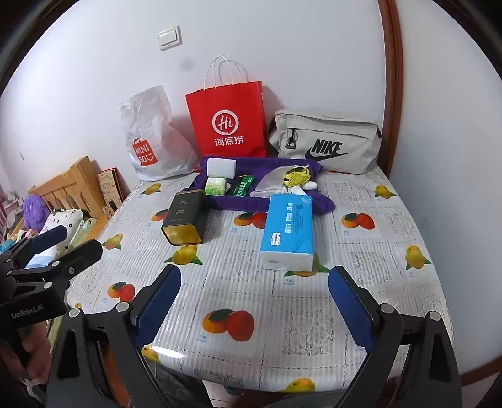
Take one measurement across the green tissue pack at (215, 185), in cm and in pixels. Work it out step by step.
True size ≈ 6.0 cm
Opposite edges: (205, 185), (227, 187)
Size in the image = √((227 - 205)² + (187 - 185)²) = 22 px
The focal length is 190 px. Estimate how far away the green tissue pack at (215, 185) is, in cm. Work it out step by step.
Distance from the camera = focal length × true size / size in the image = 190 × 6.0 / 22 = 51.8 cm
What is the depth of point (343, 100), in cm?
57.0
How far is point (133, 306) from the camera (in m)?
0.068
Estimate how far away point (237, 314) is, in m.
0.281
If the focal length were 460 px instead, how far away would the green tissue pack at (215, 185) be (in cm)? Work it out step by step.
Distance from the camera = focal length × true size / size in the image = 460 × 6.0 / 22 = 125.5 cm
